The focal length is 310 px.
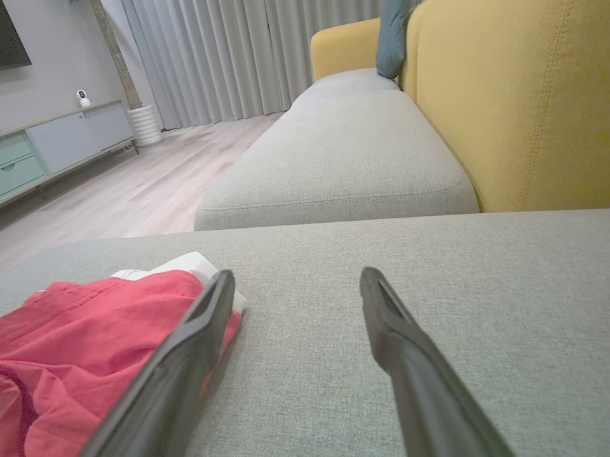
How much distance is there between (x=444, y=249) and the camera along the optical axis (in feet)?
1.026

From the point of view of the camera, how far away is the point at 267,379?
0.681 ft

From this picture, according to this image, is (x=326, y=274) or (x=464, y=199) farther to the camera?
(x=464, y=199)

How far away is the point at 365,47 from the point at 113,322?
9.054ft

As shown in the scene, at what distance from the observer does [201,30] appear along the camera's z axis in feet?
11.259

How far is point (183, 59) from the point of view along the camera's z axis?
3609 millimetres

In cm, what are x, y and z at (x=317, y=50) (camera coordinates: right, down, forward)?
(9.6, -140.9, 258.7)

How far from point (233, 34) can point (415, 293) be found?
12.722 feet

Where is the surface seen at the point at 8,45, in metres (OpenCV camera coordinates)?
(-2.097, -1.308, 2.131)

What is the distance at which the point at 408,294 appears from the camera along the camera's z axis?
0.258 m

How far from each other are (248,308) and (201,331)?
0.203 metres

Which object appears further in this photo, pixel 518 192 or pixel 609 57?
pixel 518 192

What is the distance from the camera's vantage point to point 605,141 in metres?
0.405

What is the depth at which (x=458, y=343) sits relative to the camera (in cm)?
21.0

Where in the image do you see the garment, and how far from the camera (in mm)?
(76, 329), 195 mm

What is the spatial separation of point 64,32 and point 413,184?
3.501 m

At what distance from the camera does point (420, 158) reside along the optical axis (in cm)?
63.3

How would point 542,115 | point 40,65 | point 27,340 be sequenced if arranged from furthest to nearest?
point 40,65
point 542,115
point 27,340
